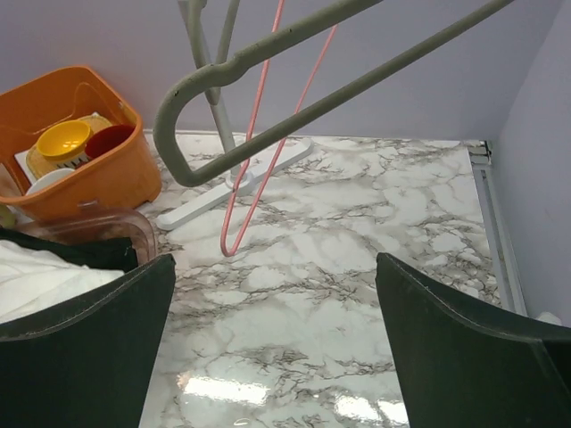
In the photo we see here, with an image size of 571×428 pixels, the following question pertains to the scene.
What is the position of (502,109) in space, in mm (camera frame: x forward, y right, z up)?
(710, 441, 219)

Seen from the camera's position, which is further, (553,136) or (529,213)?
(529,213)

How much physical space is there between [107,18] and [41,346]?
823mm

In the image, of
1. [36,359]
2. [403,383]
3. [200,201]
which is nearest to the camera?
[36,359]

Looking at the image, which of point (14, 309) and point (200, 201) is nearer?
point (14, 309)

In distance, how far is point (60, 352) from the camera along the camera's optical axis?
0.07 m

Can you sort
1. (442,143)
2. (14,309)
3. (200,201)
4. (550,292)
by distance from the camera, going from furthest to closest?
(442,143) → (200,201) → (550,292) → (14,309)

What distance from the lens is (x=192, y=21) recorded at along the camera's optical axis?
1.517 ft

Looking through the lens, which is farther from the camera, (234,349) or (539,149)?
(539,149)

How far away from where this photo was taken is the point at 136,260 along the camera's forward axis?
62.4 centimetres

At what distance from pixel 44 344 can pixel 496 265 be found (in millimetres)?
666

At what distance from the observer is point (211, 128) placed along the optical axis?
88.2 centimetres

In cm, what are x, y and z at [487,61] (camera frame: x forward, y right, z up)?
(64.0, 36.9, 28.5)

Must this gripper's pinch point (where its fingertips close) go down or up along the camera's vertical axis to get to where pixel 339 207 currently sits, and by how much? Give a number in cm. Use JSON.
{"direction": "up", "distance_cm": 3.7}

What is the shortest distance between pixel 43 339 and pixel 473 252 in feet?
2.15

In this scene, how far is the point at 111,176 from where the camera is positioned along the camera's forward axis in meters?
0.63

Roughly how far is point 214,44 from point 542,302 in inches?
29.44

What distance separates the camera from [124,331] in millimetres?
103

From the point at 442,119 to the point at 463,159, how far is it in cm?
9.7

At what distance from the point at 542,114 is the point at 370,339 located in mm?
476

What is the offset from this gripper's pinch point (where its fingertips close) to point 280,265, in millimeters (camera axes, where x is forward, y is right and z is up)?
(481, -7, -69)

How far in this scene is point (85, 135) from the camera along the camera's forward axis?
73.4 cm

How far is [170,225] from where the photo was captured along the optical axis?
27.14 inches

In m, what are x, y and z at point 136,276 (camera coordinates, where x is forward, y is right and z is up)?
(0.115, -0.050, -0.020)

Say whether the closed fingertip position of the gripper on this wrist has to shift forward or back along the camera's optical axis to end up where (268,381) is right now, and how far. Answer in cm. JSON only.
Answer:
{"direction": "forward", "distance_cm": 36.8}

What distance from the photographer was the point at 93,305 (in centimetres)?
9.1

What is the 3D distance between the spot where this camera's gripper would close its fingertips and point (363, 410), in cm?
43.1
